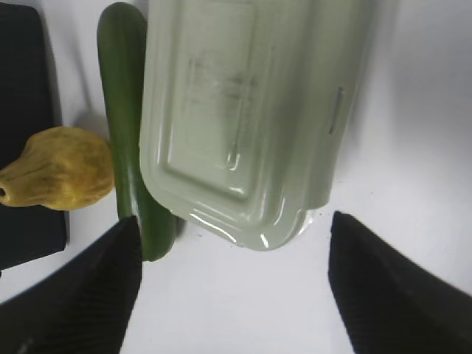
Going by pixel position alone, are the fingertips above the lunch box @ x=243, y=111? No
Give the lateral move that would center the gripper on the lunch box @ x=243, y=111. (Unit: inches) Right: 0.2 inches
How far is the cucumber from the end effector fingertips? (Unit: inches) About 5.6 inches
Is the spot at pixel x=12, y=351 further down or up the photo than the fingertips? Down
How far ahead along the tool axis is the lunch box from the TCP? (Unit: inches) About 1.9 inches
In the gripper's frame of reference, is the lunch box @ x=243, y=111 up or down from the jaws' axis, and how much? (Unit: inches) Up: 1.2 inches
